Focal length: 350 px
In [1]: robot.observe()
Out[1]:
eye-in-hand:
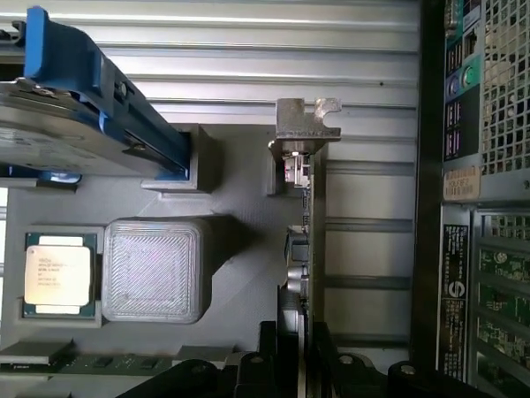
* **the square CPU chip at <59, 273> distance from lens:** 22.0 centimetres
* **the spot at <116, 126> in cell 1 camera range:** 11.3 centimetres
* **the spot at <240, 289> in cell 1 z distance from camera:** 23.2 centimetres
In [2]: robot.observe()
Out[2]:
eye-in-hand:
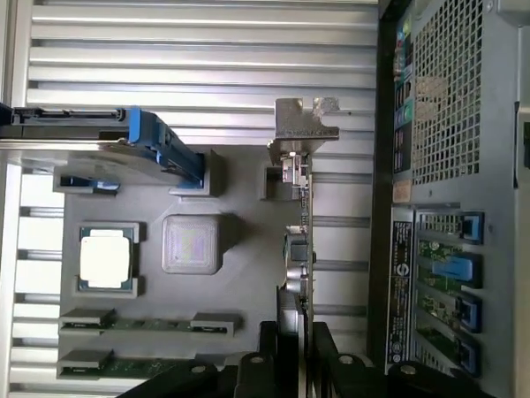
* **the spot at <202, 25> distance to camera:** 32.7 centimetres
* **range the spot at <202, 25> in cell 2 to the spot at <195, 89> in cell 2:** 6.2 centimetres
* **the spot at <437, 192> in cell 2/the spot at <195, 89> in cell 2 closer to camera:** the spot at <437, 192> in cell 2
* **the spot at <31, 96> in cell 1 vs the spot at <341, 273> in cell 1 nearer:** the spot at <31, 96> in cell 1
